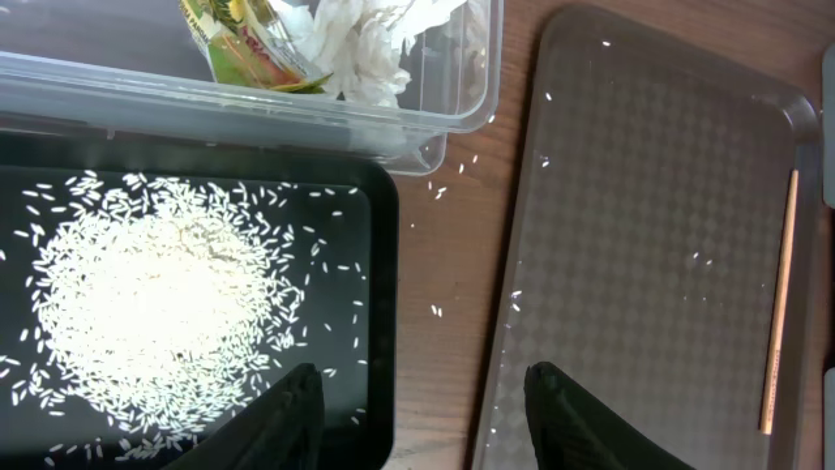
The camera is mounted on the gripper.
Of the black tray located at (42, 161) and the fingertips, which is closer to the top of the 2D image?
The black tray located at (42, 161)
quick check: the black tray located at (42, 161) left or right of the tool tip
Left
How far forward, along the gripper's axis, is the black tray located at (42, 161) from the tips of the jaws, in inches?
Approx. 6.2 inches
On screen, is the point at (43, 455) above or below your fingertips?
Below
